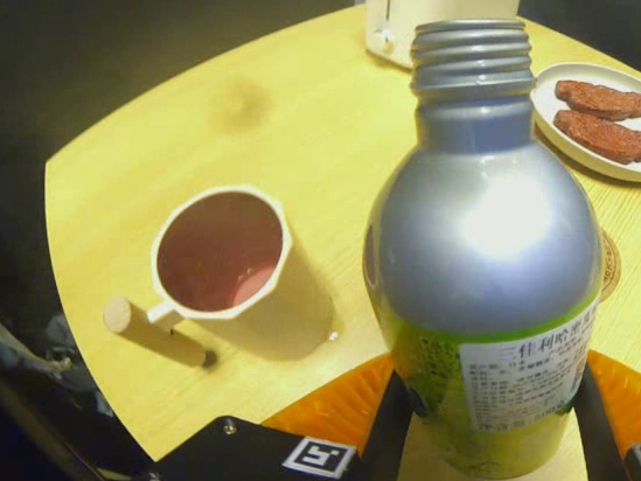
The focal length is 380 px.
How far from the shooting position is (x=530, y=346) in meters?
0.071

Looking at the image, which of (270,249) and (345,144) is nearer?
(270,249)

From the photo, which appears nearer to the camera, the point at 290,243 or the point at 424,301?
the point at 424,301

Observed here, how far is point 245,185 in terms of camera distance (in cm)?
36.1

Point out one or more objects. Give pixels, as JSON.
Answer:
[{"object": "round brown coaster", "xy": [610, 265]}, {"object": "stubby wooden handle", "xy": [161, 340]}]

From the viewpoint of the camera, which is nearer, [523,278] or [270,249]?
[523,278]

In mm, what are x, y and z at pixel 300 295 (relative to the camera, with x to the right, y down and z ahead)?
(-11, 32, 195)

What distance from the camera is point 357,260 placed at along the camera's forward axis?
11.21 inches

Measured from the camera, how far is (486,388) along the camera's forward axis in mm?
82

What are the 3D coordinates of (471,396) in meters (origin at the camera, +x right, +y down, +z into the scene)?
(0.034, 0.047, 0.086)

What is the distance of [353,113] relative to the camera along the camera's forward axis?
1.274 ft

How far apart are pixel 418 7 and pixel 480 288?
39.0cm

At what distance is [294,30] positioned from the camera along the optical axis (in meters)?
0.563

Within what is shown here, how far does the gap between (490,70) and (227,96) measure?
1.559ft

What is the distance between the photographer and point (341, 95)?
0.414m

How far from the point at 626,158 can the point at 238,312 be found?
0.339 meters

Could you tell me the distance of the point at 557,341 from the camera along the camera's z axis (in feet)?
0.233

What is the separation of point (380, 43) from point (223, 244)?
0.323 m
